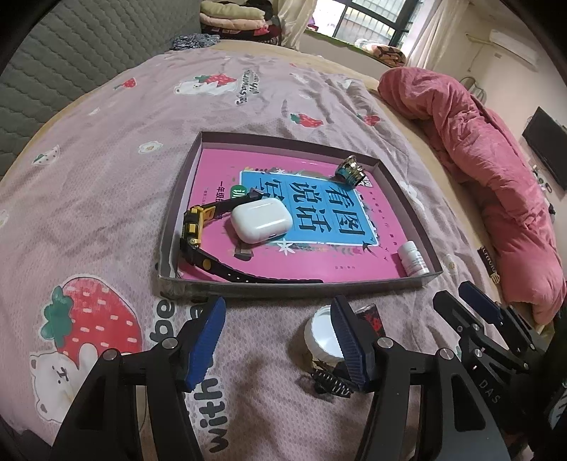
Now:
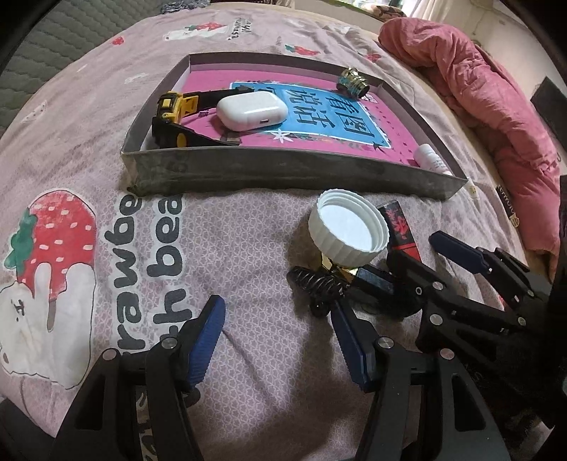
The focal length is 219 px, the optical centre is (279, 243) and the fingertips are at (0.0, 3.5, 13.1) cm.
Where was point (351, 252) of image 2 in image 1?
[333, 358]
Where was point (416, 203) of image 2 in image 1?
[393, 299]
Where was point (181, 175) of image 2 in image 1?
[208, 292]
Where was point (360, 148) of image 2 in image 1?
[351, 252]
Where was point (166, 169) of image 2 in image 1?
[197, 290]
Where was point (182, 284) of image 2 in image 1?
[214, 375]
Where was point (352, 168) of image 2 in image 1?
[339, 288]
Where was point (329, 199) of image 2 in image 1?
[321, 313]
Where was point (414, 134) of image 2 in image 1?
[402, 222]
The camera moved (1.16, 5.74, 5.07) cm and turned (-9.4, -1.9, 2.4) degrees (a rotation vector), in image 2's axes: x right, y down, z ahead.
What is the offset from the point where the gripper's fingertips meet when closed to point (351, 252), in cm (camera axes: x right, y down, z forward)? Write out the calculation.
Match in image 1: (333, 358)
Lens distortion: too large to triangulate
Depth by eye ~ 11.4 cm
Right of the camera ~ 3.9 cm
Down from the camera ~ 0.5 cm
Offset = (right, down, depth) - fingertips = (3.9, 0.5, 11.4) - (0.0, 3.5, 13.1) = (3.9, -3.0, -1.7) cm
Would closing now pinch that exact spot? no
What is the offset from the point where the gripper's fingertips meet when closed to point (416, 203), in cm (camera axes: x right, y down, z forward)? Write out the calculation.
Match in image 1: (393, 299)
Lens distortion: too large to triangulate
Depth by eye ~ 16.7 cm
Right of the camera ~ 12.3 cm
Down from the camera ~ -3.7 cm
Offset = (right, down, depth) - fingertips = (12.3, -3.7, 16.7) - (0.0, 3.5, 13.1) = (12.3, -7.2, 3.6) cm
Would closing now pinch that exact spot? no
